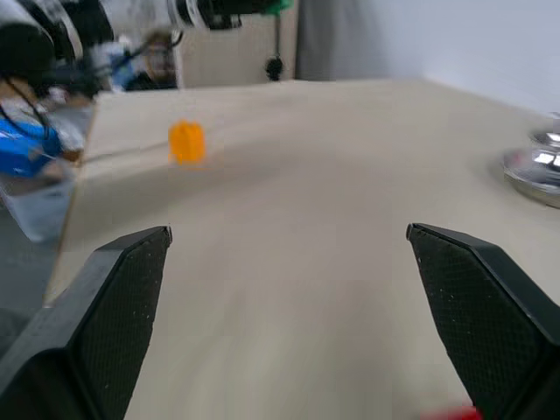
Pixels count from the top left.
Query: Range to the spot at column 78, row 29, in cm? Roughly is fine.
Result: 34 centimetres
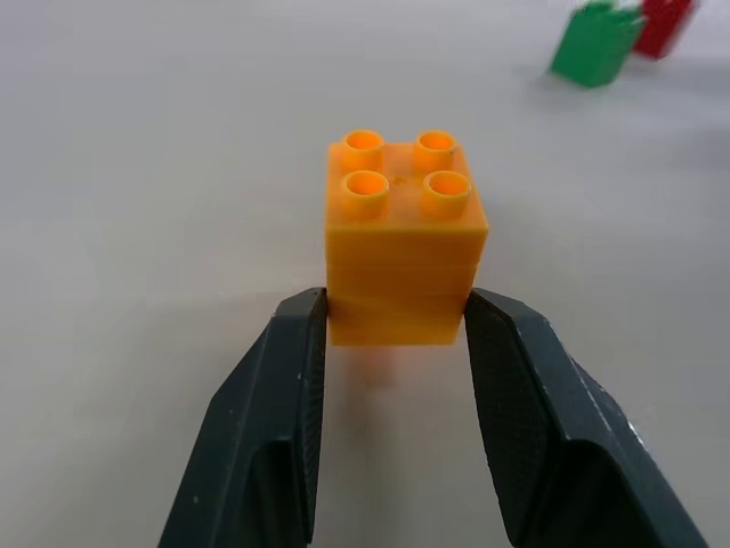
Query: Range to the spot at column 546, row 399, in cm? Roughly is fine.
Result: 6 centimetres
